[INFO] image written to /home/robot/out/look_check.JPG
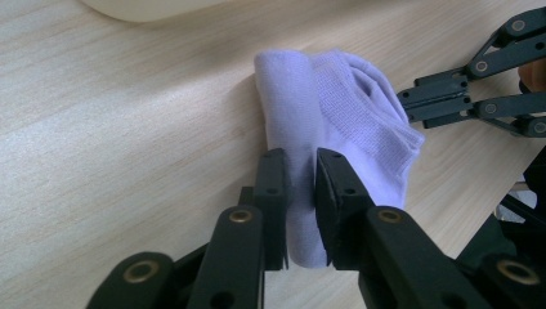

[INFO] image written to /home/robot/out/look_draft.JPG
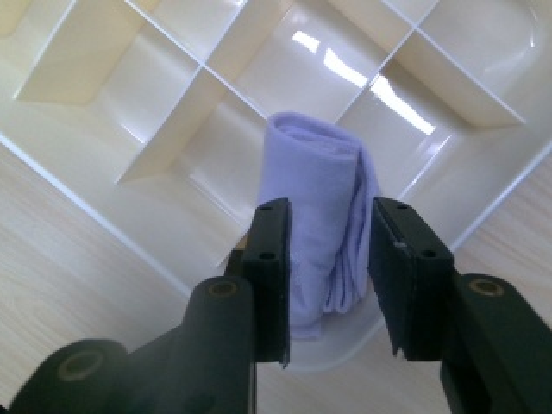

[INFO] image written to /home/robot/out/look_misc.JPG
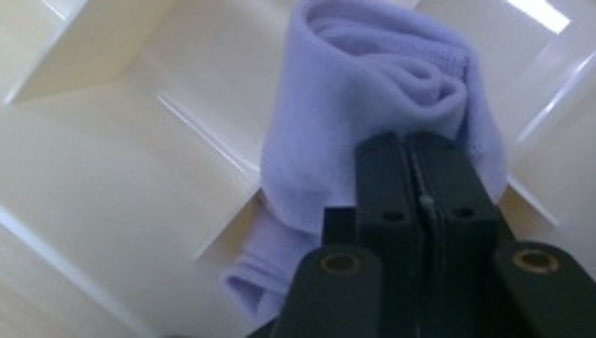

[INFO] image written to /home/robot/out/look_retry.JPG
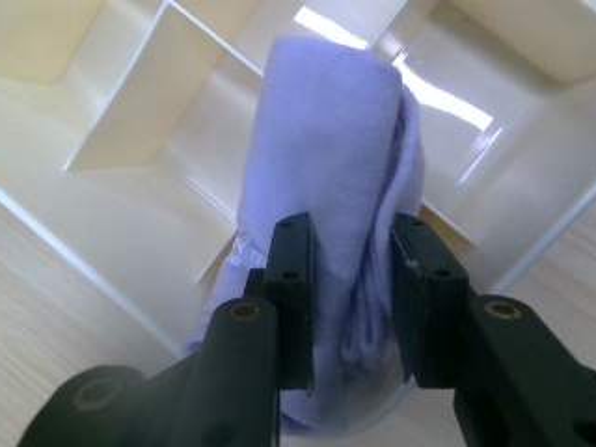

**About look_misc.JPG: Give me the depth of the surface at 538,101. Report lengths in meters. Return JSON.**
{"answer_m": 0.152}

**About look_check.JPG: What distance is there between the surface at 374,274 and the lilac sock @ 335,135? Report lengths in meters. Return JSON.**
{"answer_m": 0.065}

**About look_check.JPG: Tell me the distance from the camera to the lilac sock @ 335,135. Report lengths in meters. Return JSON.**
{"answer_m": 0.122}

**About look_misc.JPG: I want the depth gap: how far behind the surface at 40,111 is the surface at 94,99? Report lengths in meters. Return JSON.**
{"answer_m": 0.021}

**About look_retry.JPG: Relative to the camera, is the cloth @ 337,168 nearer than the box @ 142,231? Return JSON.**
{"answer": true}

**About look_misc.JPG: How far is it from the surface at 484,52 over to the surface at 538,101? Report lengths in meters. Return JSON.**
{"answer_m": 0.022}

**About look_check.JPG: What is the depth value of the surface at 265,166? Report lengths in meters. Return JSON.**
{"answer_m": 0.090}

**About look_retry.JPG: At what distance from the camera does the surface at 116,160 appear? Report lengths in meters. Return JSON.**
{"answer_m": 0.152}

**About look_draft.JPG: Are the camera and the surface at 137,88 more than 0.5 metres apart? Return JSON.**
{"answer": false}

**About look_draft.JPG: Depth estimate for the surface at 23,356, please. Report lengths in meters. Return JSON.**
{"answer_m": 0.248}

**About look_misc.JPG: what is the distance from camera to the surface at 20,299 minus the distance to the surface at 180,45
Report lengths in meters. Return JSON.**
{"answer_m": 0.036}

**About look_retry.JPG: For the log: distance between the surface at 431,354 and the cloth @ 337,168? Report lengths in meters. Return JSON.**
{"answer_m": 0.043}

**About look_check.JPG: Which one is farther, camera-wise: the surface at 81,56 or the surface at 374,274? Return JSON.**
{"answer": "surface at 81,56"}

